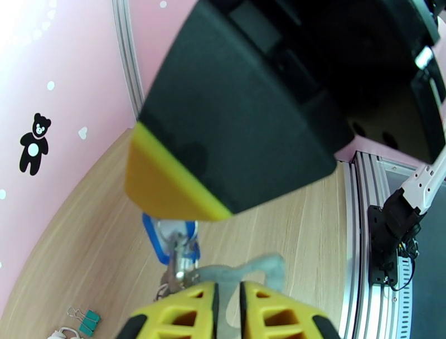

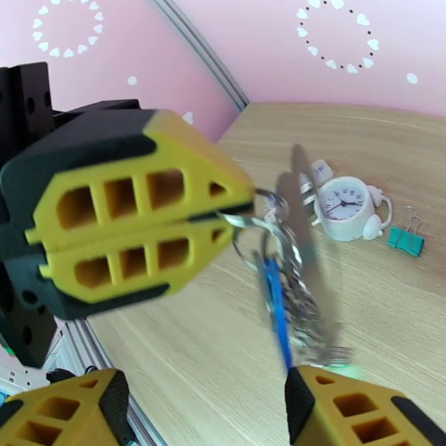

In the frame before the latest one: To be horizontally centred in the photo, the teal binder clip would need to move right.
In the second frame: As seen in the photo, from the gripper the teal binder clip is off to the right.
